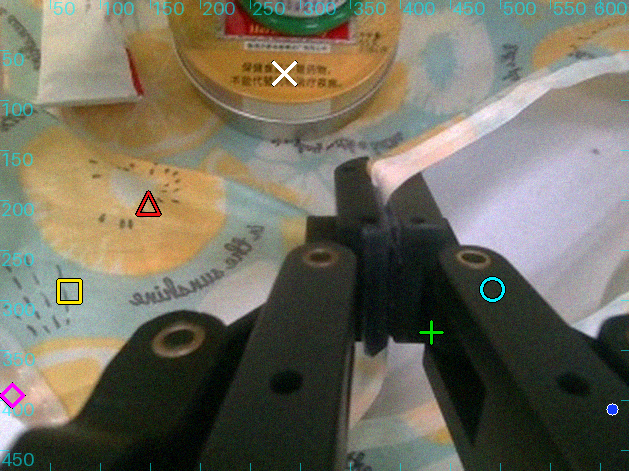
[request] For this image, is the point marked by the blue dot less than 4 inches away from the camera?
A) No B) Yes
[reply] B
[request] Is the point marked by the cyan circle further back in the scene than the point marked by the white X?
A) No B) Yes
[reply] A
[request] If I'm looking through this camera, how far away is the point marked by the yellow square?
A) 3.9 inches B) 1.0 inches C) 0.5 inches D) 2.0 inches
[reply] A
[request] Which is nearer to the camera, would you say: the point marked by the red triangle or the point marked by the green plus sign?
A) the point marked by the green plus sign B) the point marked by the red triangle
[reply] A
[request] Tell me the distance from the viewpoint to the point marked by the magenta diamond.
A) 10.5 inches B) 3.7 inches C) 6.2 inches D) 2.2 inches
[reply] B
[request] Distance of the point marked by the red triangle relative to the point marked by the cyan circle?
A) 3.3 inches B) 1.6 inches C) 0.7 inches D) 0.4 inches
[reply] A
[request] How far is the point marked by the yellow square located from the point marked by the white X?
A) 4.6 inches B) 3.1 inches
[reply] B
